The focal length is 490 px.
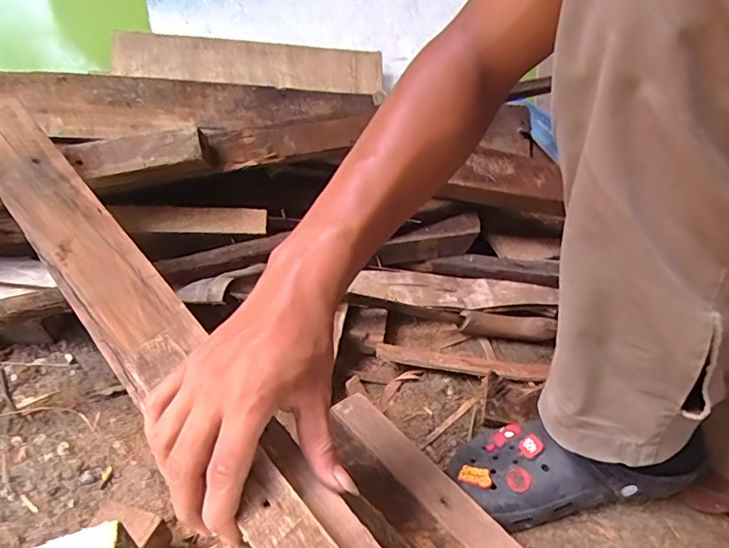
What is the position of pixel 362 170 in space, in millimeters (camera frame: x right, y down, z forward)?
(-1, -73, 353)

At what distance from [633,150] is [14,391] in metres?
0.678

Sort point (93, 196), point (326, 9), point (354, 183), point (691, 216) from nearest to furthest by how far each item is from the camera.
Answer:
point (691, 216) → point (354, 183) → point (93, 196) → point (326, 9)

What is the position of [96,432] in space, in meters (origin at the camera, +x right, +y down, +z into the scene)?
(-0.293, 0.175, 0.555)

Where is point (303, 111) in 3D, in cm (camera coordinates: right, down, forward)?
(-9.6, -26.1, 80.9)

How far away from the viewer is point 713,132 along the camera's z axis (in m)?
0.216

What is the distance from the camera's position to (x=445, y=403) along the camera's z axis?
0.595m

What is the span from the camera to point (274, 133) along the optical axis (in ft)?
2.145

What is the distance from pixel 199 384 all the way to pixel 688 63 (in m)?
0.289

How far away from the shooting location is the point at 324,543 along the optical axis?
262 millimetres

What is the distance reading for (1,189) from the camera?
0.473 metres

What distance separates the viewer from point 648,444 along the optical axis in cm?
36.1

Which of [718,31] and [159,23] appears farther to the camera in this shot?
[159,23]

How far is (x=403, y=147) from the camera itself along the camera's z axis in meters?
0.353

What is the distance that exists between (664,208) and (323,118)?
51.4cm

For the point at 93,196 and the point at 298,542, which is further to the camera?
the point at 93,196

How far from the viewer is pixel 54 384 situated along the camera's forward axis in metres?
0.614

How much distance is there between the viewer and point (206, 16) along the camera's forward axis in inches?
34.17

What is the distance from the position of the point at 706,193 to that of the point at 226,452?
0.277 m

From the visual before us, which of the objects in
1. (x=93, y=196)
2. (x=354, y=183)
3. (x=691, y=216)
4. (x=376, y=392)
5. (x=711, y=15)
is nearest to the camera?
(x=711, y=15)

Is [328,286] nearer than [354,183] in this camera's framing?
Yes

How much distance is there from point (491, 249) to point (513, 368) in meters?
0.234

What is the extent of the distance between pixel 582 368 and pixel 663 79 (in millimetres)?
199
